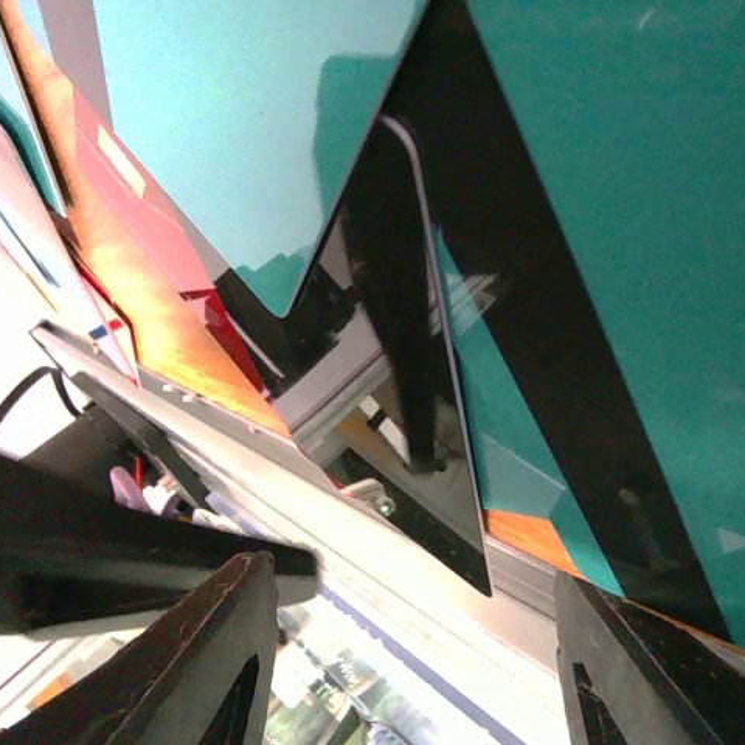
From the black card near (432, 404), which vertical direction in the image leads to the teal card near (696, 233)? Say up or down.
up

The teal card near (696, 233) is staying where it is; to get the black card near (432, 404) there, must it go farther from the camera or closer to it?
closer

Does the black card near (432, 404) appear to the left or to the right of the teal card near (696, 233) in the frame?
left

